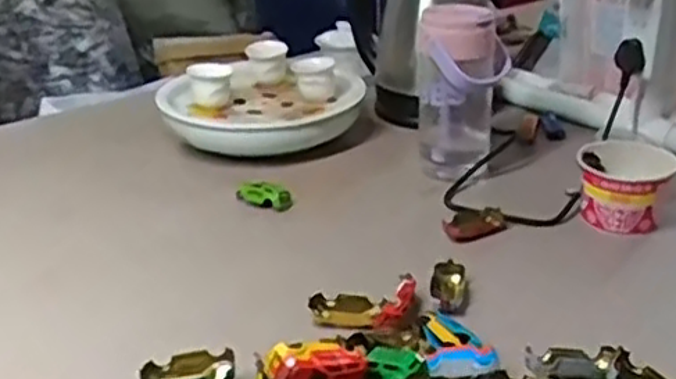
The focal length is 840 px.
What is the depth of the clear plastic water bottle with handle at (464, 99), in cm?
90.7
